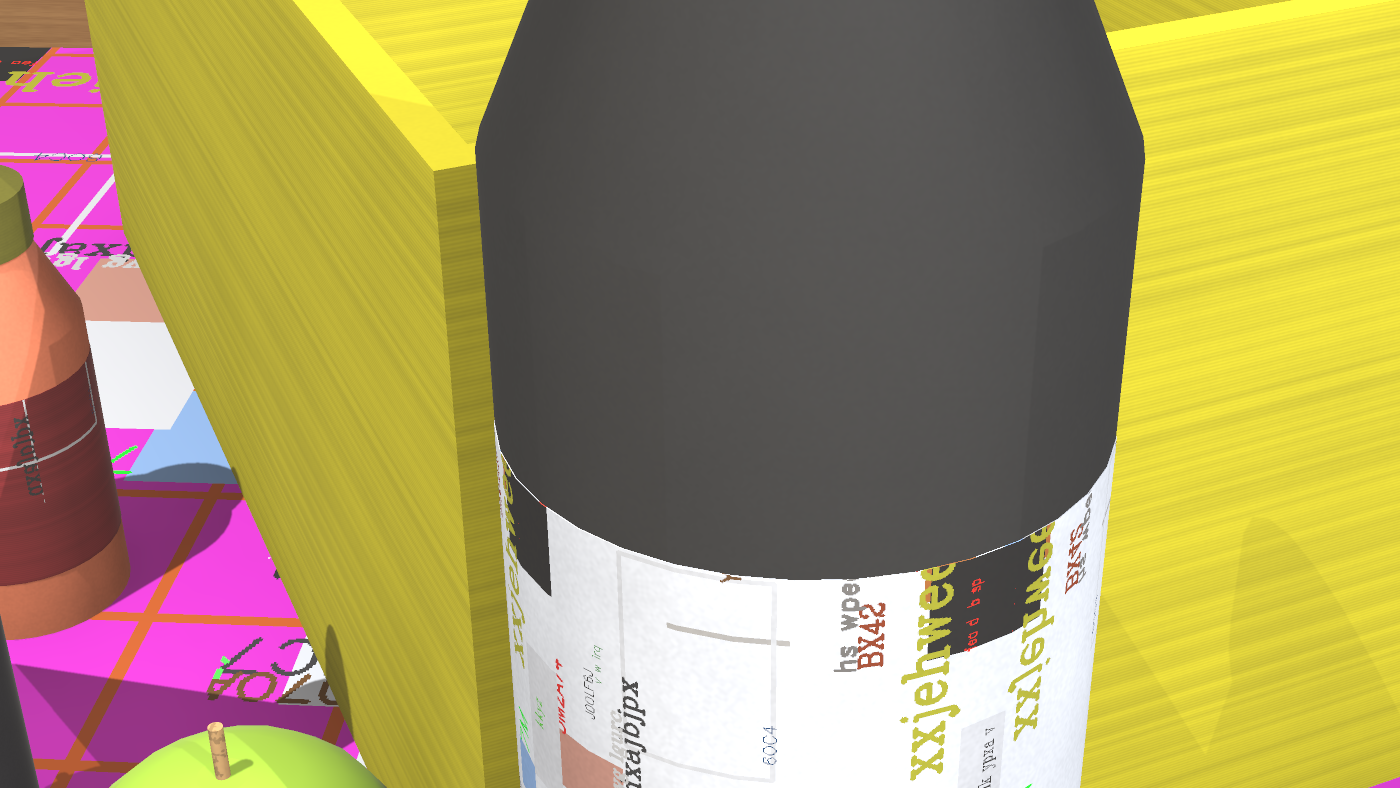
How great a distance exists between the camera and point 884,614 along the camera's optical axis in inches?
8.62

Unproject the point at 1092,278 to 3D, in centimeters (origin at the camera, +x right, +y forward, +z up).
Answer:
(4.2, 21.3, 1.2)

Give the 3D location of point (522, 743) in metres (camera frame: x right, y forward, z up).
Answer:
(-0.023, 0.261, -0.045)

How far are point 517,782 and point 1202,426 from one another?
0.13 meters

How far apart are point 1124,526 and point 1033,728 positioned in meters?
0.11

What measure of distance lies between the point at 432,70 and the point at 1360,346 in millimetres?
383

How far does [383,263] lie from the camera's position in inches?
11.90

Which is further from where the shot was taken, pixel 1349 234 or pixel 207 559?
pixel 207 559

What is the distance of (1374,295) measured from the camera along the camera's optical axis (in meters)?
0.34

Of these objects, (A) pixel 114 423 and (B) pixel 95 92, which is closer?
(A) pixel 114 423

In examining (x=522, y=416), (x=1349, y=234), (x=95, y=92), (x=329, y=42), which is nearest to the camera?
(x=522, y=416)

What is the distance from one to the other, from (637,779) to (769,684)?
2.4 centimetres

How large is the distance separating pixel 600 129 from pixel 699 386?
0.092 ft

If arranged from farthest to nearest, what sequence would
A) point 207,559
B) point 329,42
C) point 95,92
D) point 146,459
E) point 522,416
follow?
point 95,92 → point 146,459 → point 207,559 → point 329,42 → point 522,416

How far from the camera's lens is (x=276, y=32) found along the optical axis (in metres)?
0.34

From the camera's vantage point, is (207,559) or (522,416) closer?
(522,416)

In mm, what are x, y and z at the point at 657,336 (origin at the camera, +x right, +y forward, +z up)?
(-4, 206, 6)

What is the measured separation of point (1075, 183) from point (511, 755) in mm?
148

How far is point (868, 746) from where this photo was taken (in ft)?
0.75

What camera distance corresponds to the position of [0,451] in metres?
0.44

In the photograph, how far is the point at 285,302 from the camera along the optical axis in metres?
0.39

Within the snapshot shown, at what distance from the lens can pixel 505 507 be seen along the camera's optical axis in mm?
243

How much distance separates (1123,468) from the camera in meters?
0.34
